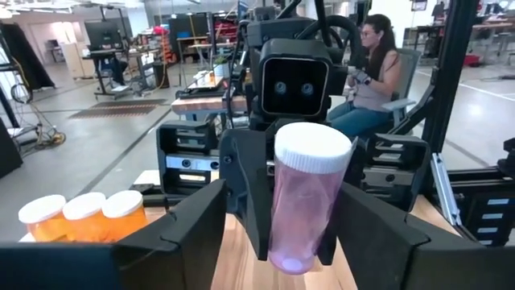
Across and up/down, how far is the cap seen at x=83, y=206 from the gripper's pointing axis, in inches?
Move 8.8 in left and 4.6 in down.
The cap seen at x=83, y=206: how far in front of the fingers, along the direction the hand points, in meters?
Approximately 0.170 m.
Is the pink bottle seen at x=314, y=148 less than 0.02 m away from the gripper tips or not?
Nope.
